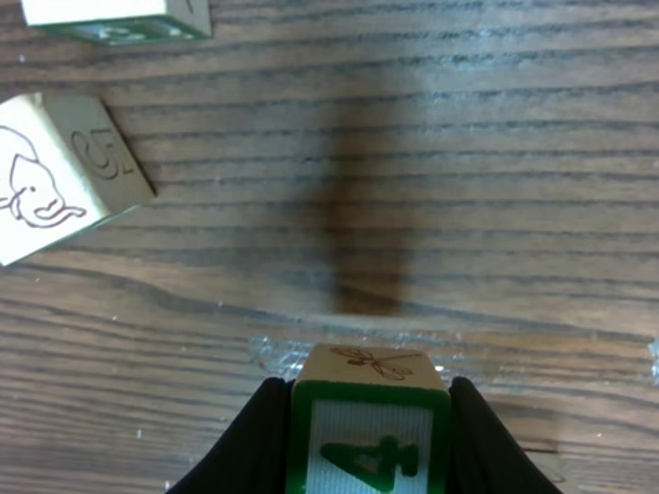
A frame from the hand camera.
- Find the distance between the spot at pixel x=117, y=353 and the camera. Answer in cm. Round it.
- 15 centimeters.
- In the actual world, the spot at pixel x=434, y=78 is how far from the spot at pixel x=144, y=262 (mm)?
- 100 millimeters.
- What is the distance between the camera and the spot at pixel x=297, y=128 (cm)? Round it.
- 12 centimeters.
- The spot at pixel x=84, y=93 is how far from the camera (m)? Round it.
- 0.13 meters.
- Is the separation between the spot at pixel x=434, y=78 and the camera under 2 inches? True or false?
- False.
